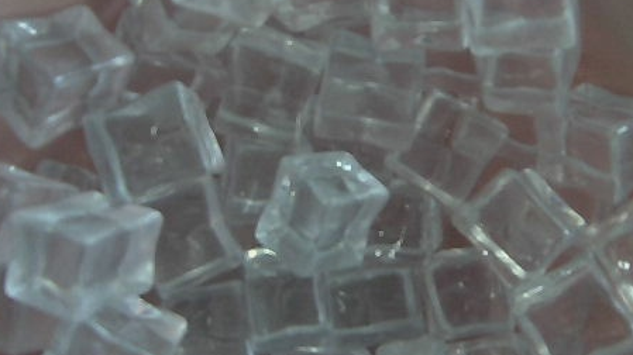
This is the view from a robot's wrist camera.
Would the ice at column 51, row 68 turn out narrow enough for fingers spreading to 2.6 inches? Return JSON. -> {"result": true}
Considering only horizontal position, should the ice be moved right or left to be centred in the frame? Return JSON. -> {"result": "right"}
